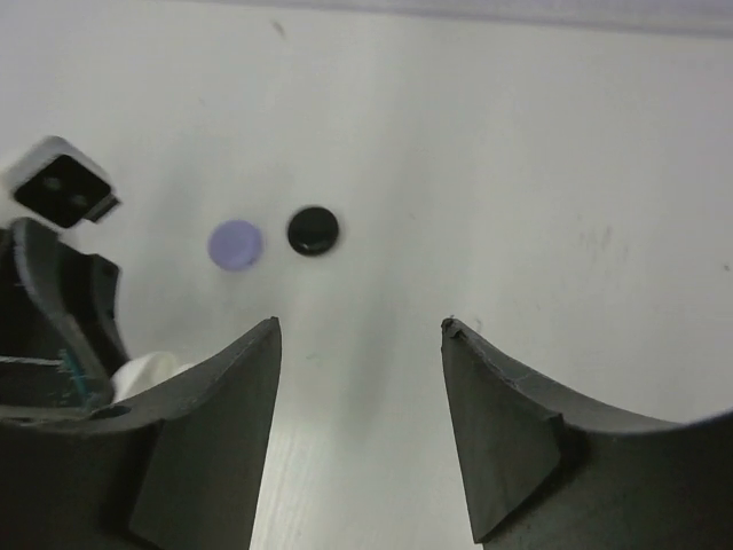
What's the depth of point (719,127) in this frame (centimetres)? Approximately 40.3 centimetres
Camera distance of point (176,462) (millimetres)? Approximately 67 millimetres
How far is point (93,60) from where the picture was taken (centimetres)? Approximately 54.4 centimetres
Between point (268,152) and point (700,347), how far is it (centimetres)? Approximately 42.3 centimetres
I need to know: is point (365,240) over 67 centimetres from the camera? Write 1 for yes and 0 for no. 0
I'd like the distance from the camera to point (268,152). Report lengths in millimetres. Approximately 463 millimetres
